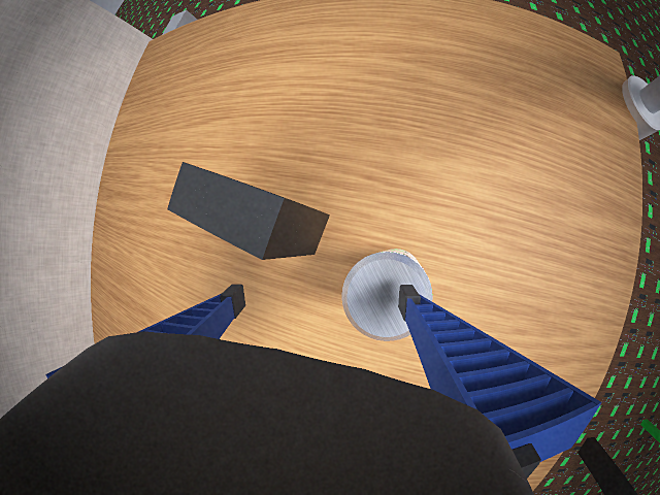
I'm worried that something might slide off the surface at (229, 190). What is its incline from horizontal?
approximately 0 degrees
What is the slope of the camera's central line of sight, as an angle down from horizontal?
approximately 74 degrees
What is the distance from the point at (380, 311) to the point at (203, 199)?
approximately 0.17 m
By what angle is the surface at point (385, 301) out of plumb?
approximately 90 degrees
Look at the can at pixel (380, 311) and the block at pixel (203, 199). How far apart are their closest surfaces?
approximately 0.06 m
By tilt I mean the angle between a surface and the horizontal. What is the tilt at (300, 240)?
approximately 90 degrees
